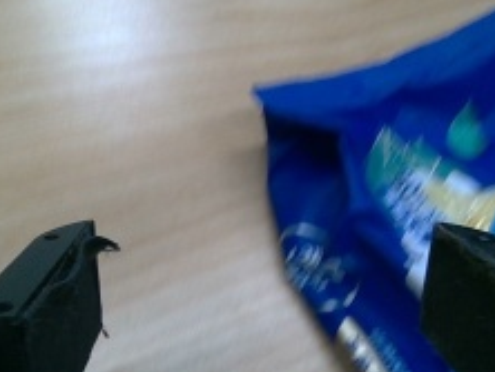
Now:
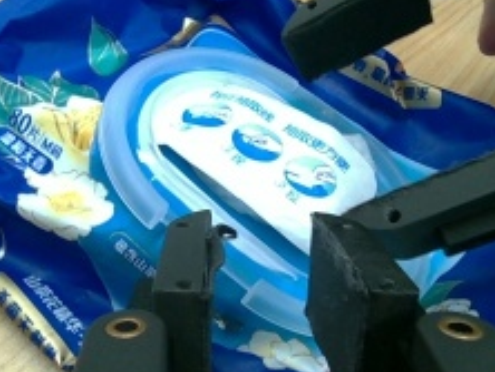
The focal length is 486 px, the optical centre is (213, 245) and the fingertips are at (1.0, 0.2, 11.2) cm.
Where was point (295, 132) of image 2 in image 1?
out of view
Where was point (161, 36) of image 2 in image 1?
out of view
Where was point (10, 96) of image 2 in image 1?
[395, 157]
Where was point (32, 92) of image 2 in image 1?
[416, 157]
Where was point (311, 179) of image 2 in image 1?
out of view
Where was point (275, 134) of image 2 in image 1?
out of view
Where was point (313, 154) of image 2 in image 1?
out of view
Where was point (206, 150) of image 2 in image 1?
out of view
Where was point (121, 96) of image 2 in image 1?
out of view
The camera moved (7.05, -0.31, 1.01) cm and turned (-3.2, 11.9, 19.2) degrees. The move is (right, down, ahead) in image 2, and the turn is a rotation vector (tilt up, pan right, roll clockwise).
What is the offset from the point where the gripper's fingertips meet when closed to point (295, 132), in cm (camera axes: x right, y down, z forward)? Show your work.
Match in image 1: out of view, so can't triangulate
Estimated depth ≈ 13.5 cm
Right of the camera = (x − centre x) × depth ÷ focal length = (295 − 213) × 13.5 ÷ 486 = 2.3 cm
Down from the camera = (y − centre y) × depth ÷ focal length = (132 − 245) × 13.5 ÷ 486 = -3.1 cm
From the fingertips = (right, down, depth) − fingertips = (2.3, -3.1, 13.5) − (1.0, 0.2, 11.2) = (1.3, -3.3, 2.3) cm
If I closed now, would that point be between the fingertips? no
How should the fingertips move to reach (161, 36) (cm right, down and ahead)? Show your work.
Match in image 1: out of view, so can't triangulate
Estimated depth ≈ 17.4 cm
Right of the camera = (x − centre x) × depth ÷ focal length = (161 − 213) × 17.4 ÷ 486 = -1.9 cm
Down from the camera = (y − centre y) × depth ÷ focal length = (36 − 245) × 17.4 ÷ 486 = -7.5 cm
From the fingertips = (right, down, depth) − fingertips = (-1.9, -7.5, 17.4) − (1.0, 0.2, 11.2) = (-2.9, -7.7, 6.2) cm
If I closed now, would that point be between the fingertips? no
